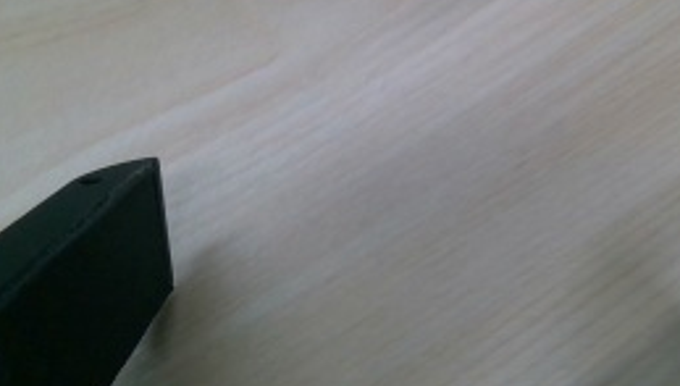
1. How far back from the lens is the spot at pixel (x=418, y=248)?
~5.0 in
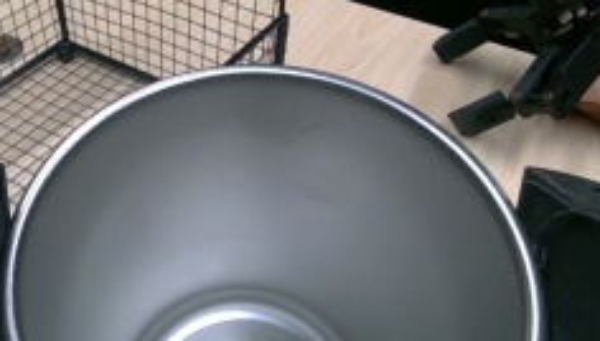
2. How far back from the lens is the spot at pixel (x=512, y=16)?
~17.8 in
